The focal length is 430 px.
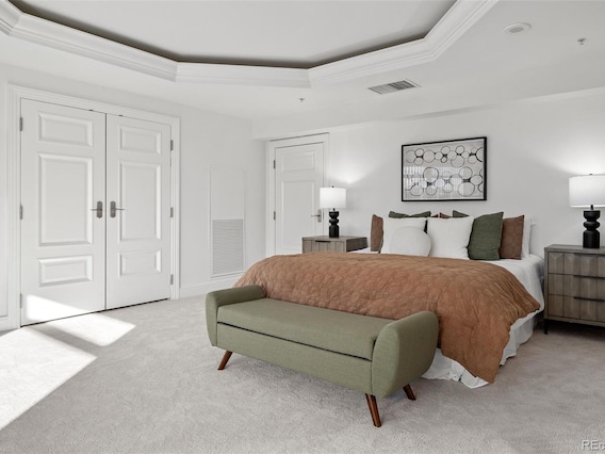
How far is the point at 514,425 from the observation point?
2.03 meters

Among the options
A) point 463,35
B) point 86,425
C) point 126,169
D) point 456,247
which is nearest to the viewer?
point 86,425

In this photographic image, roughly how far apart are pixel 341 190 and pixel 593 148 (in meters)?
2.54

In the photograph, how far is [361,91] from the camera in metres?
4.53

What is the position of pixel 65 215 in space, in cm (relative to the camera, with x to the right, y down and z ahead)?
(-228, -11, 419)

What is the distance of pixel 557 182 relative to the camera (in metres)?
3.99

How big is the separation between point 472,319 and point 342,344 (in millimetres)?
783

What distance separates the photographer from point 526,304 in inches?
116

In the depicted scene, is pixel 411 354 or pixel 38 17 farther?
pixel 38 17

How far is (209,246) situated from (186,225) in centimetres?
44

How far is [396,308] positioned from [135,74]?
3.20 m

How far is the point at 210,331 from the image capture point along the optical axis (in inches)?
114

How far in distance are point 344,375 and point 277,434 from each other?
433 millimetres

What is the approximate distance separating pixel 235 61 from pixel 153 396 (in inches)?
127

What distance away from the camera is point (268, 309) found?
276 cm

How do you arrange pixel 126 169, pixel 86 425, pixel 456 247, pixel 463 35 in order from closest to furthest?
pixel 86 425 → pixel 463 35 → pixel 456 247 → pixel 126 169

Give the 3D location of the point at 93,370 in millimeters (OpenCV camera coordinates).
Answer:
(-1345, 922, 2801)

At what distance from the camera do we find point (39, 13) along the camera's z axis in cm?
329

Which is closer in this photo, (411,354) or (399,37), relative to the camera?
(411,354)

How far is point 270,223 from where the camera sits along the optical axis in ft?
20.5

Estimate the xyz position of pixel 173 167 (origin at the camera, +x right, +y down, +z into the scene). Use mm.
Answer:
(-1510, -690, 5070)

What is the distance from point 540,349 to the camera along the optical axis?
10.6 ft

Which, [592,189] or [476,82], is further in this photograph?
[476,82]
